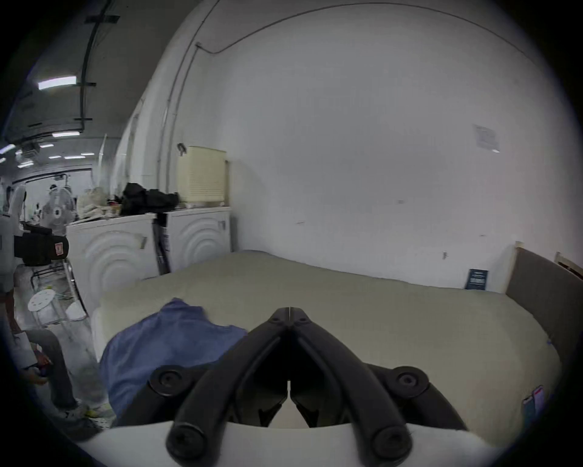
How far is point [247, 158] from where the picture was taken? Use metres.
1.354 metres, roughly.

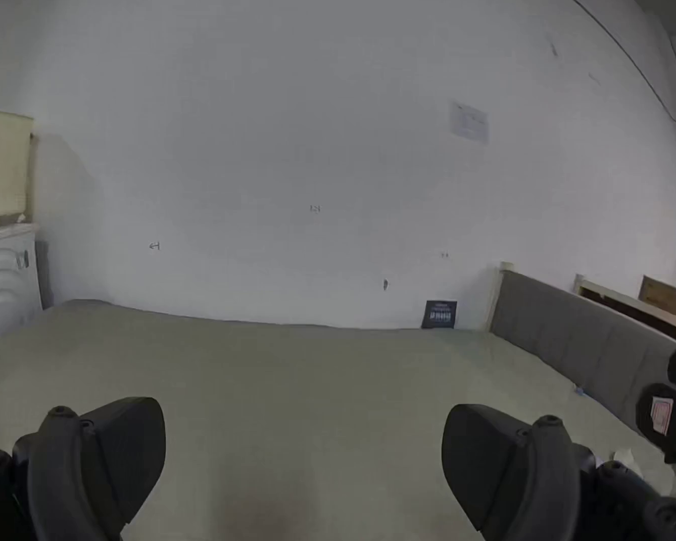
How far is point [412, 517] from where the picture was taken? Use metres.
0.356 metres, roughly.

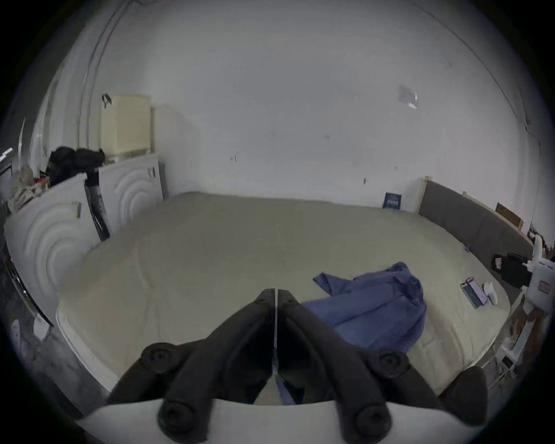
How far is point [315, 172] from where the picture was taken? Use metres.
1.101 metres, roughly.

